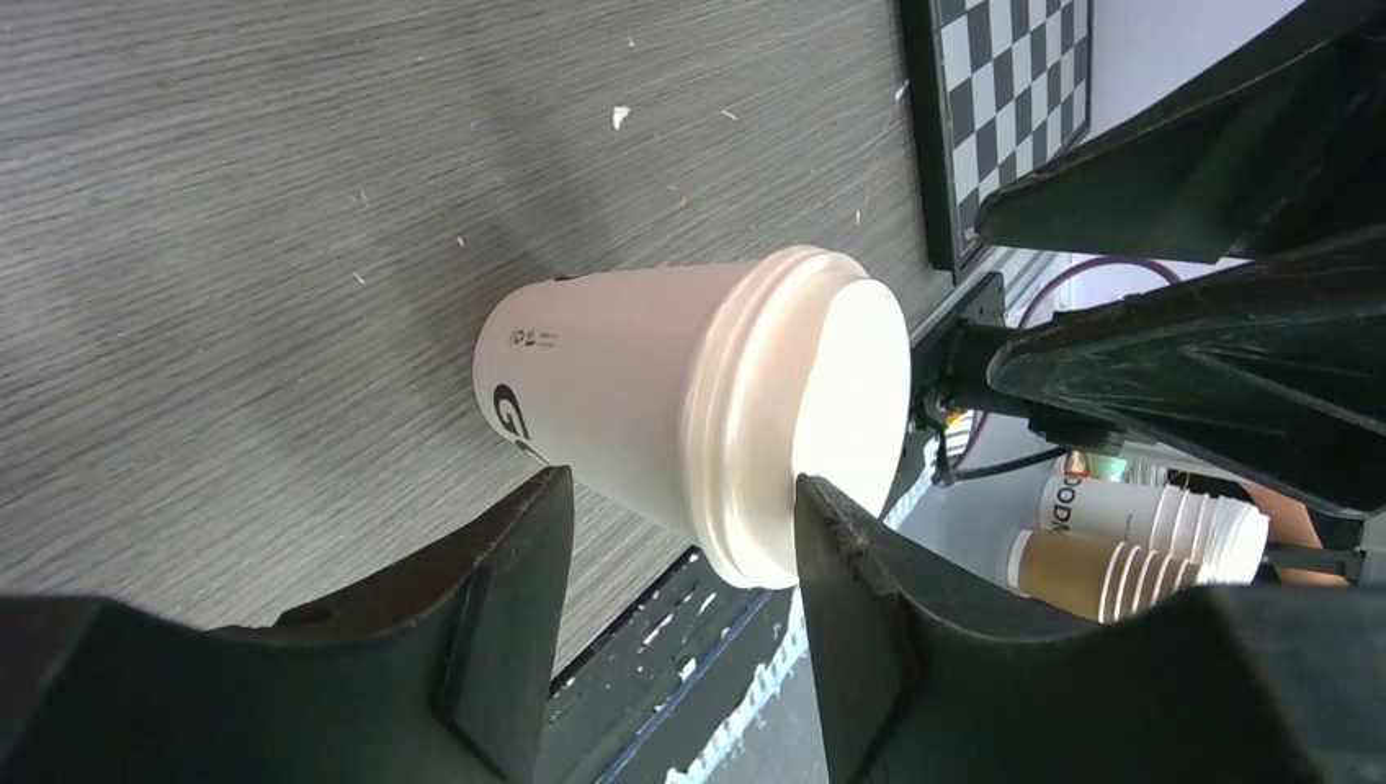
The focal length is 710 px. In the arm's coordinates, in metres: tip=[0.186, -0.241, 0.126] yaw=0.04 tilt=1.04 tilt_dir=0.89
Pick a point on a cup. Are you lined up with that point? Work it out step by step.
Cup: at (700, 383)
Spot straight below the gripper: (416, 412)
Offset right in the image ~ 0.009 m
Offset up in the image ~ 0.020 m
Image right, in the arm's axes = (cos(yaw), sin(yaw)) = (cos(0.04), sin(0.04)) = (0.999, 0.040)
Image up, in the arm's axes = (-sin(yaw), cos(yaw)) = (-0.040, 0.999)
Move = offset right * image right + offset up * image up = 0.009 * (0.999, 0.040) + 0.020 * (-0.040, 0.999) = (0.008, 0.020) m
Target = tip + move = (0.186, -0.241) + (0.008, 0.020) = (0.194, -0.221) m
Length of the move = sqrt(0.008**2 + 0.020**2) = 0.022 m
Lined up (within 0.02 m)? 0.022 >= 0.02, so no
